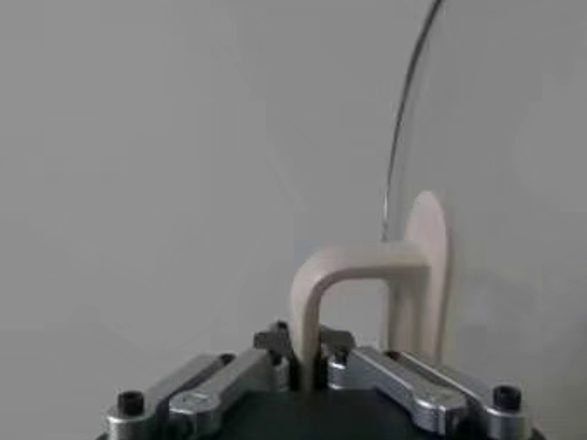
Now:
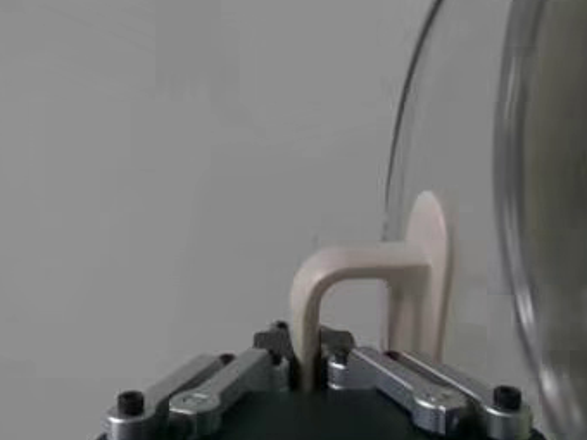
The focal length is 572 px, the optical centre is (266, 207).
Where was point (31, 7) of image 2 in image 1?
out of view
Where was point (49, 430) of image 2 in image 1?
[75, 133]
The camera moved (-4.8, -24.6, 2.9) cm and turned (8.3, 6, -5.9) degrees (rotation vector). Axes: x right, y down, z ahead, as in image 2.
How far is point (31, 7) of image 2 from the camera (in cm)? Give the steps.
Match in image 1: out of view, so can't triangulate
Depth by eye ≈ 54.2 cm
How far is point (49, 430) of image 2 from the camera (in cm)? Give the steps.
Match in image 1: (75, 133)
Lens distortion: small
Without the rotation = (75, 133) rotated by (-8.3, -6, 5.9) degrees = (13, 192)
Disparity in y = 192 − 430 = -238 px
Pixels from centre = 192 − 207 = -15 px
Depth = (focal length × move down − pixels from centre × move ahead) ÷ disparity = (572 × (-24.6) − (-15) × 2.9) ÷ (-238) = (-14071.2 − (-43.5)) ÷ (-238) = -14027.7 ÷ (-238) = 58.9 cm
